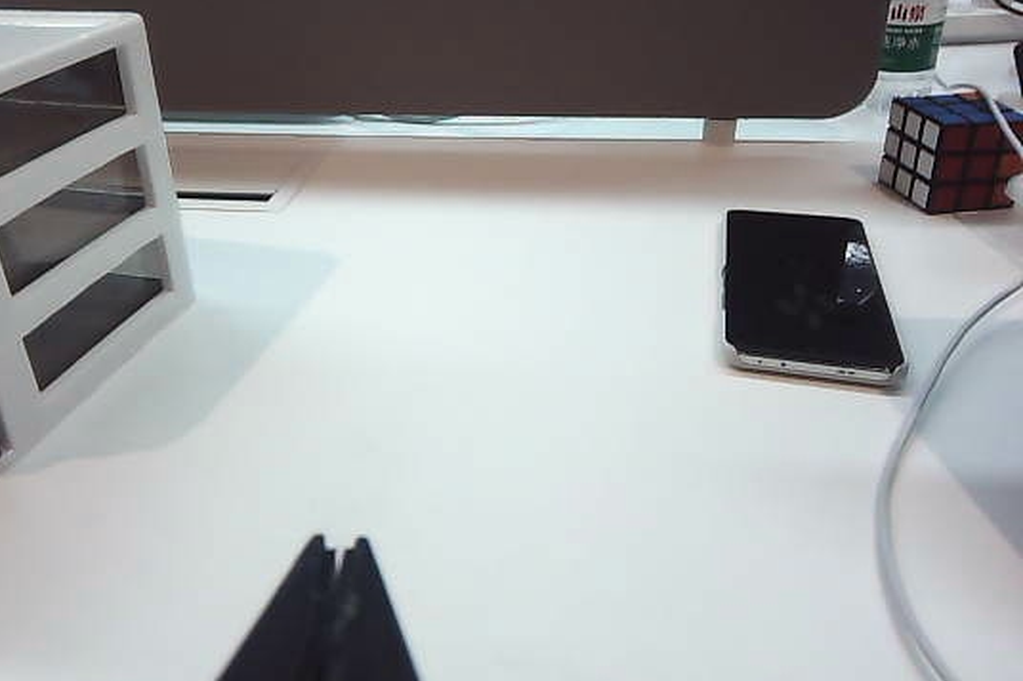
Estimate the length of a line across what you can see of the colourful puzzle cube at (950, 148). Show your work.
True span ≈ 7.6 cm
Opposite edges: (950, 94), (950, 212)
Span in the image = 212 - 94 = 118 px
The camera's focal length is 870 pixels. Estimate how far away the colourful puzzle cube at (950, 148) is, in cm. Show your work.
Depth = focal length * true span / span in the image = 870 * 7.6 / 118 = 56.0 cm
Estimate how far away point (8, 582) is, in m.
0.308
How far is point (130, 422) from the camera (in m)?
0.388
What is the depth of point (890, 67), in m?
0.752
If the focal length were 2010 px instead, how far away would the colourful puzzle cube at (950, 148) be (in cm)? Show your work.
Depth = focal length * true span / span in the image = 2010 * 7.6 / 118 = 129.5 cm
